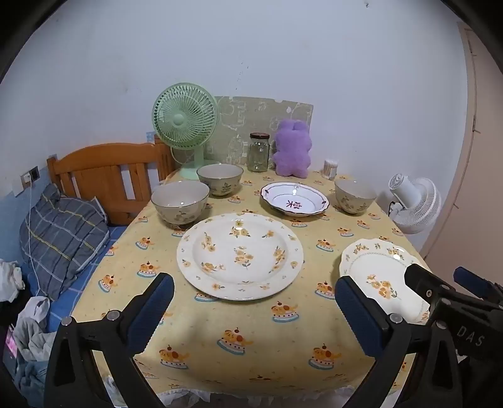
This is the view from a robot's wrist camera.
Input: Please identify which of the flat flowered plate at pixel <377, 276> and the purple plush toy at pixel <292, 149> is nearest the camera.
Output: the flat flowered plate
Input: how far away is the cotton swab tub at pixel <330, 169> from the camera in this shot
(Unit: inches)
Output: 27 in
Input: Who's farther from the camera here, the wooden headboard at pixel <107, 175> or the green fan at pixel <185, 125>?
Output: the wooden headboard
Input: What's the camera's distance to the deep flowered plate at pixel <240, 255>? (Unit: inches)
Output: 13 in
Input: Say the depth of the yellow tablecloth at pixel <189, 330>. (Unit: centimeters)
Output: 21 cm
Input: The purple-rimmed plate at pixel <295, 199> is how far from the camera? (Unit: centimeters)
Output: 52 cm
